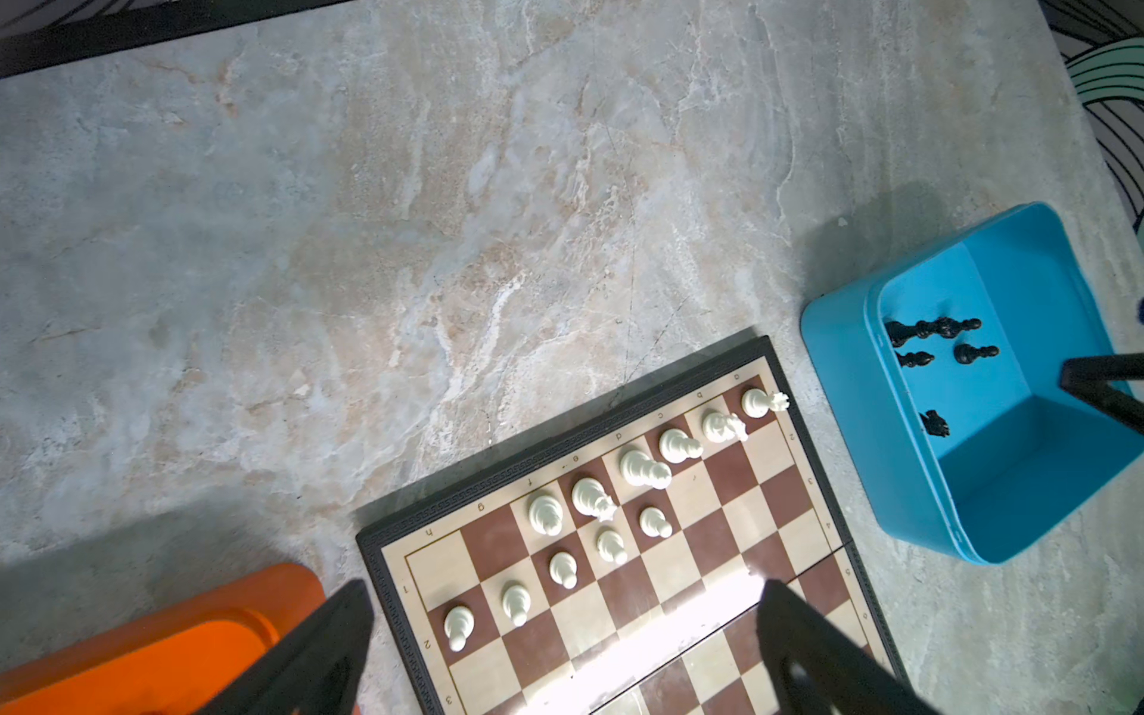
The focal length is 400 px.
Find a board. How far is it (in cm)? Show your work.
Pixel: (641, 642)
Endpoints: (410, 678), (837, 506)
Apparent span = sqrt((837 - 410)^2 + (678 - 506)^2) = 460 px
True span: about 28.9 cm
Distance from the camera = focal length * true span / apparent span = 400 * 28.9 / 460 = 25.1 cm
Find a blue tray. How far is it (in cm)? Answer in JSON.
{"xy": [971, 493], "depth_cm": 31.8}
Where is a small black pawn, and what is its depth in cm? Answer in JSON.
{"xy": [967, 353], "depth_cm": 32.1}
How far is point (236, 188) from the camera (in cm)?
24.0
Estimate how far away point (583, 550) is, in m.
0.244
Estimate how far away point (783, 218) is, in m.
0.312
